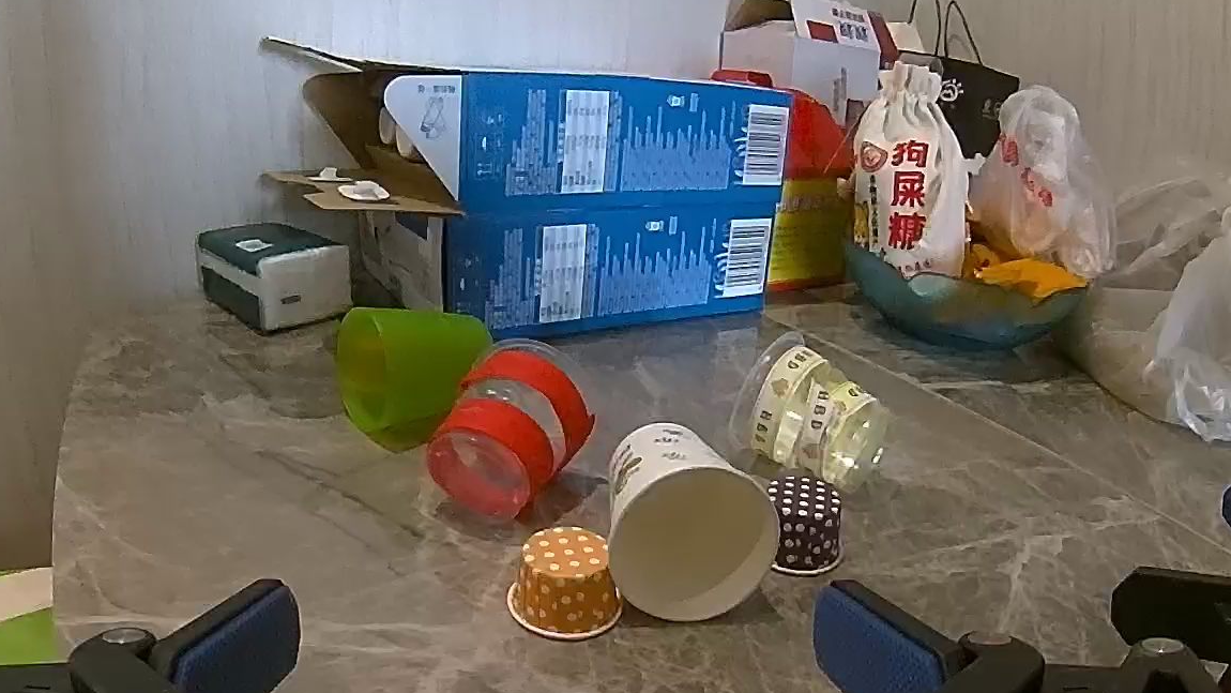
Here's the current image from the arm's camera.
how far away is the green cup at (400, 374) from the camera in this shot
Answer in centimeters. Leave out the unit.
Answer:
44.5
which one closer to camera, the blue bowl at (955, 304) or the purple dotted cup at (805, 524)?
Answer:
purple dotted cup
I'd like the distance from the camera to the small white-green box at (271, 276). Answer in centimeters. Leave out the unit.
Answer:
60.3
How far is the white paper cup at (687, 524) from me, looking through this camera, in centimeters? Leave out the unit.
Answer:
31.4
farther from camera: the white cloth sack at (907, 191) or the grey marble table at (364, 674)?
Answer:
white cloth sack
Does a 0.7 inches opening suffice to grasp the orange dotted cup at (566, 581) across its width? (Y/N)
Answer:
N
